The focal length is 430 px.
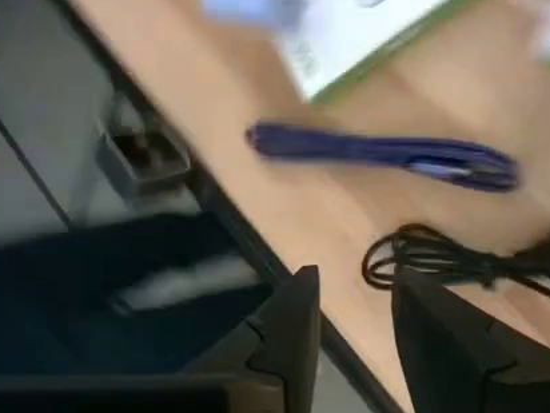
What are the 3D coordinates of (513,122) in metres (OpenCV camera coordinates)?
(0.104, -0.037, 0.180)

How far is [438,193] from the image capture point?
0.684 ft

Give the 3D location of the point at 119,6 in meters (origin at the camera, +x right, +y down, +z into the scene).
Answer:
(-0.110, -0.143, 0.326)

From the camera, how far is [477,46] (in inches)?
7.21

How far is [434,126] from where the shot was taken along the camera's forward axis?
0.203 metres

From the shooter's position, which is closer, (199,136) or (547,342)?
(547,342)

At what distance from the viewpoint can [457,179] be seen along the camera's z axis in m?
0.197

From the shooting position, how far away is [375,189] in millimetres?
230

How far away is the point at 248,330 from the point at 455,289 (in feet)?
0.563

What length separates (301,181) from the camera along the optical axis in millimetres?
260

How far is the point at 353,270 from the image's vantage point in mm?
251

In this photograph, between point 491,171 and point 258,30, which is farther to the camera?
point 258,30

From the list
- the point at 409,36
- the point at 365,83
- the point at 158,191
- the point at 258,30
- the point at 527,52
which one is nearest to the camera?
the point at 527,52

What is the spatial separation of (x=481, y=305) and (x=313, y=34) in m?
0.159

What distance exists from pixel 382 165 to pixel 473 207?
51 millimetres

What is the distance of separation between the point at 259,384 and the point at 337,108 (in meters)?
0.208

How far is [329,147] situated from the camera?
0.765ft
